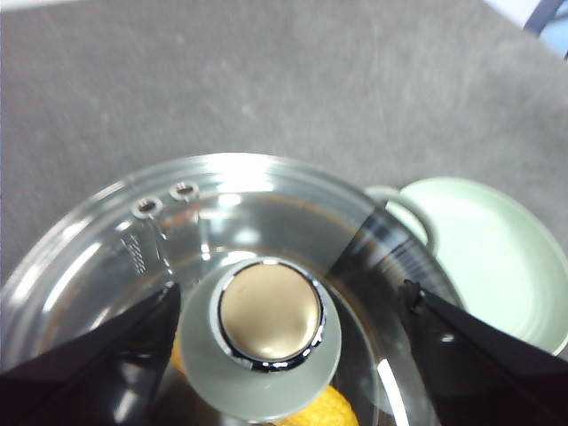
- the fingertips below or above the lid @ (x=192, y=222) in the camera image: below
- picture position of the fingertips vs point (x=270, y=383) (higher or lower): higher
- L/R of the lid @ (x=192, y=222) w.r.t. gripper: left
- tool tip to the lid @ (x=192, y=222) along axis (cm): 13.3
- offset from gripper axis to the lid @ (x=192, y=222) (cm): left: 6.5 / down: 2.7
